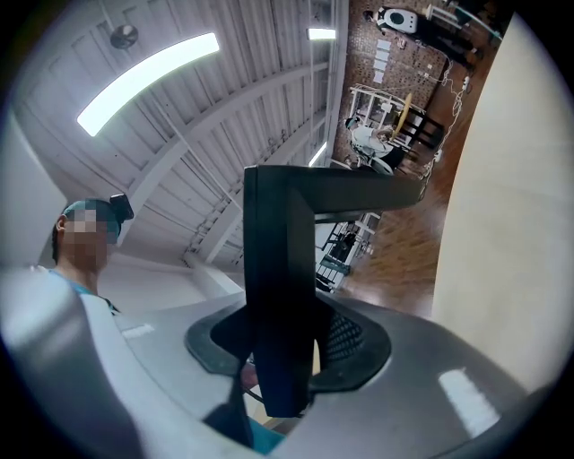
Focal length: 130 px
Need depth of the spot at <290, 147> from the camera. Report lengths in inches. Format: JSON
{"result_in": 115.3}

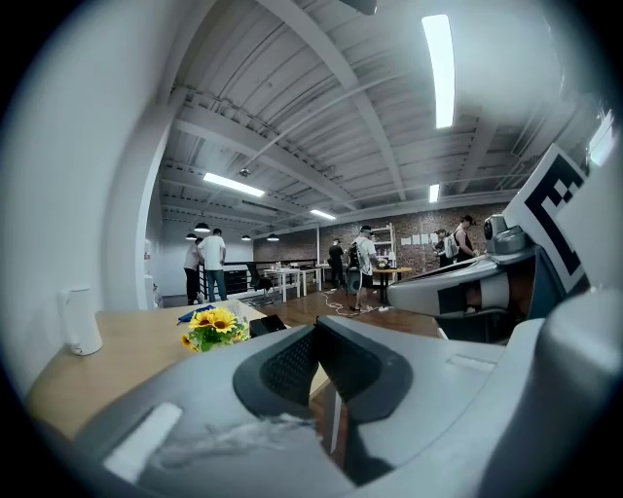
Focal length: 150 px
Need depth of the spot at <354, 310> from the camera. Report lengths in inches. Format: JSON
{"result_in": 101.5}

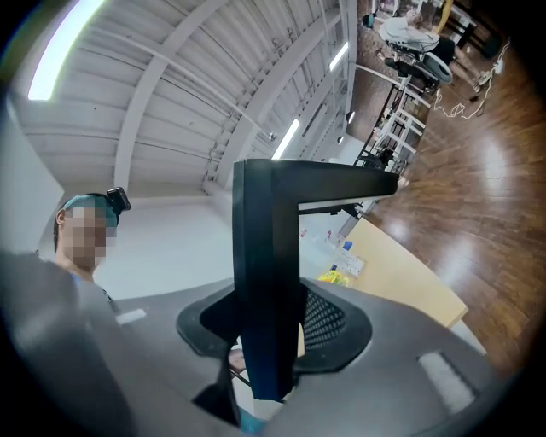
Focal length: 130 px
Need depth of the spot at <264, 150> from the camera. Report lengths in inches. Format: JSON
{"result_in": 116.1}

